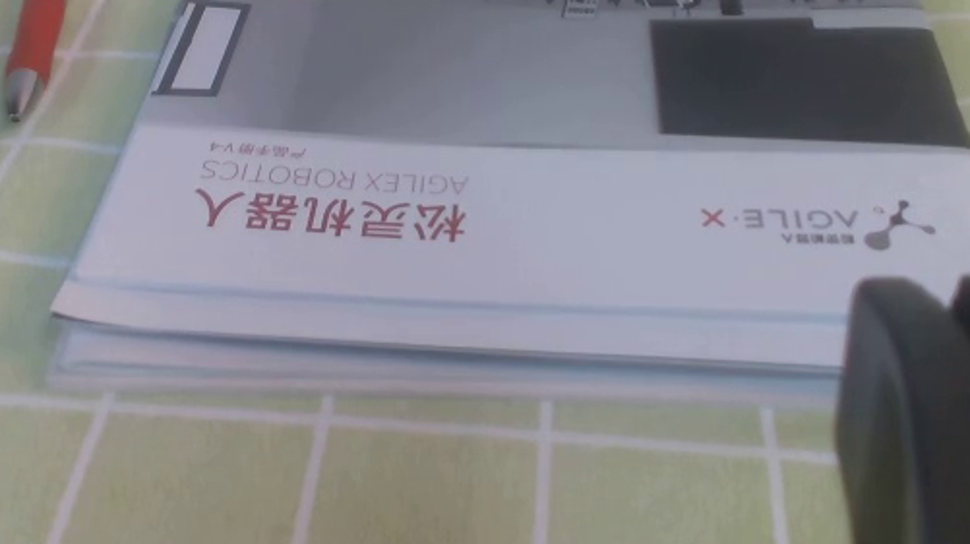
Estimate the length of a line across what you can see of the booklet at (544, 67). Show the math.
Actual size ≈ 21.1 cm
Opposite edges: (158, 63), (946, 73)
Size in pixels = √((946 − 158)² + (73 − 63)²) = 788 px
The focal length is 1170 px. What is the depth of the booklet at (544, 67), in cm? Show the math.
Depth = focal length × actual size / size in pixels = 1170 × 21.1 / 788 = 31.3 cm
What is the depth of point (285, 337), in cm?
25.5
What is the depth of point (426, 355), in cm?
25.7
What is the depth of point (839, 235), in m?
0.28
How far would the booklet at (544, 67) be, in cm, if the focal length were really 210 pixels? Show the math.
Depth = focal length × actual size / size in pixels = 210 × 21.1 / 788 = 5.6 cm
